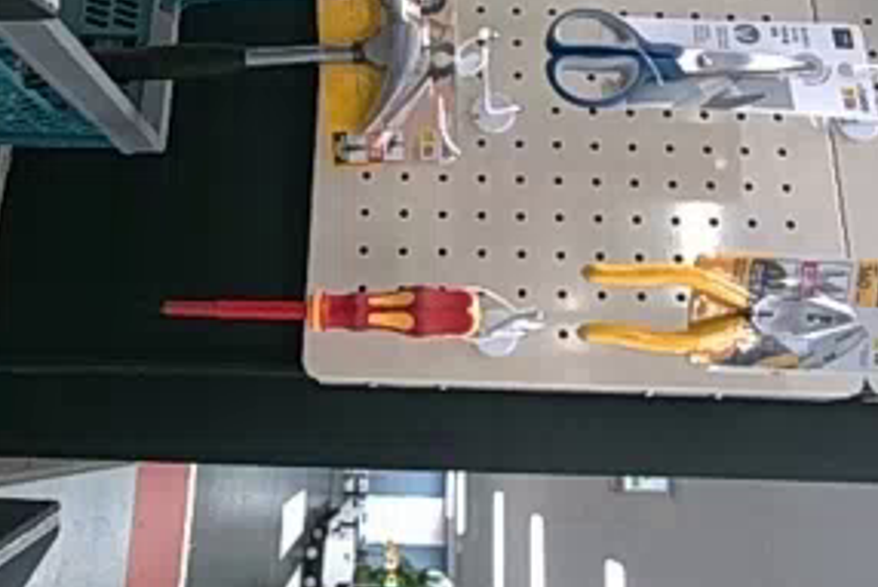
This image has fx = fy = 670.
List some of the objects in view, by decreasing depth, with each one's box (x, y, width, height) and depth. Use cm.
1. metal pegboard hook: [464, 28, 58, 107]; 50.9 cm
2. metal pegboard hook: [473, 289, 73, 68]; 47.0 cm
3. metal pegboard hook: [454, 28, 40, 52]; 45.2 cm
4. blue handled scissors: [546, 9, 268, 99]; 44.1 cm
5. yellow handled pliers: [577, 264, 178, 93]; 38.7 cm
6. red screwdriver: [163, 286, 319, 52]; 38.4 cm

